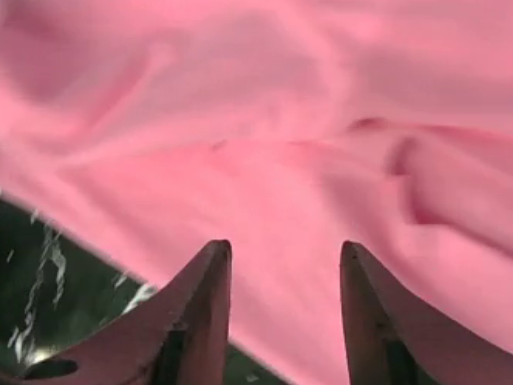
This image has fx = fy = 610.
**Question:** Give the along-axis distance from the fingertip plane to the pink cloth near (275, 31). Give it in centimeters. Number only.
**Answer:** 13.6

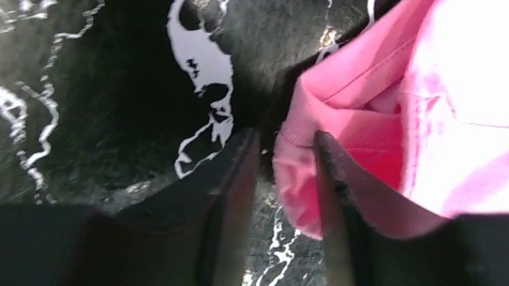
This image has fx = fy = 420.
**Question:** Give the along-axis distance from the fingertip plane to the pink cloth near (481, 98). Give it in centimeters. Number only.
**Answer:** 2.8

